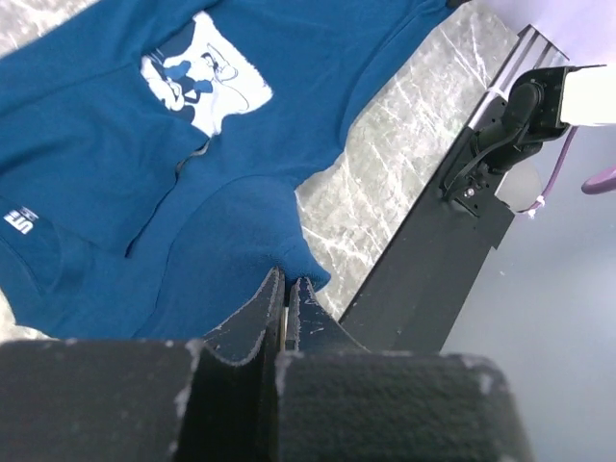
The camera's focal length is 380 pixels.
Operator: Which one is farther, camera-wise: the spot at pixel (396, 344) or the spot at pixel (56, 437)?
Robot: The spot at pixel (396, 344).
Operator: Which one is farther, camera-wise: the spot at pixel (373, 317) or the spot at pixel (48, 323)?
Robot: The spot at pixel (373, 317).
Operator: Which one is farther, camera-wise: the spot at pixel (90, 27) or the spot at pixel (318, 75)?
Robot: The spot at pixel (318, 75).
